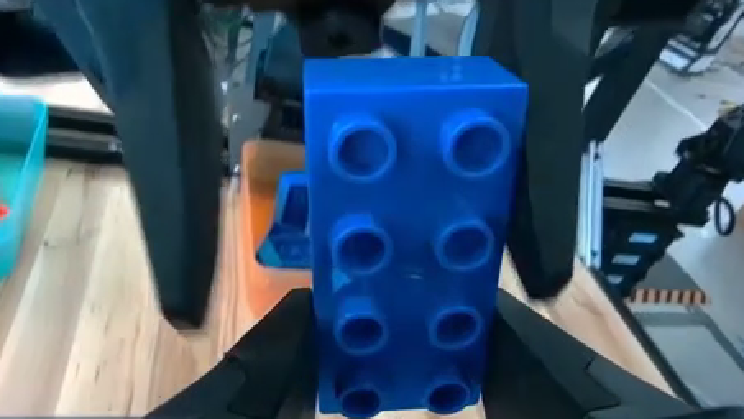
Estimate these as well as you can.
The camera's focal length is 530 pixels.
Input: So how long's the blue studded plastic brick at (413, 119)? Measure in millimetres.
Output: about 65 mm
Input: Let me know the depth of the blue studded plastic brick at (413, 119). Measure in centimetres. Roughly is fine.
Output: about 8 cm
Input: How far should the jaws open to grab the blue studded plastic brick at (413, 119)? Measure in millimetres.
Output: about 32 mm
